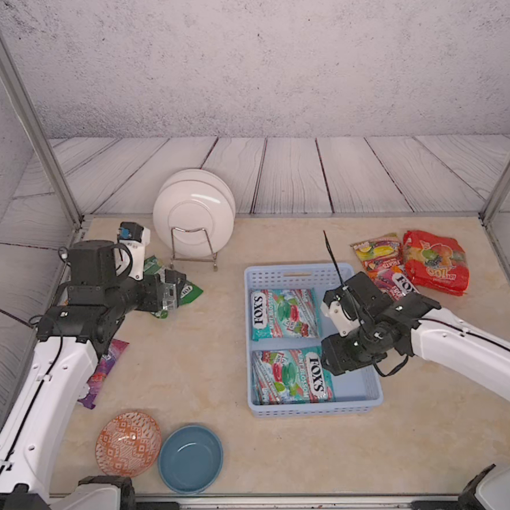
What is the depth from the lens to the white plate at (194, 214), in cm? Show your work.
Opposite edges: (194, 169), (194, 258)
True size ~ 21.9 cm
Size in the image = 258 - 169 = 89 px
Focal length ~ 440 px
Distance from the camera = focal length * true size / size in the image = 440 * 21.9 / 89 = 108.3 cm
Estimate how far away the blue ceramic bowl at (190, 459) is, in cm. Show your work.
Opposite edges: (158, 459), (222, 459)
True size ~ 11.7 cm
Size in the image = 222 - 158 = 64 px
Distance from the camera = focal length * true size / size in the image = 440 * 11.7 / 64 = 80.4 cm
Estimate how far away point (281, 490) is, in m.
0.789
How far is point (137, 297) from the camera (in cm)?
69.2
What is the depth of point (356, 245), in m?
1.142
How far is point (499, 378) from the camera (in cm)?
49.8
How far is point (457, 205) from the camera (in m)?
1.264
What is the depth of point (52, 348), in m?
0.518
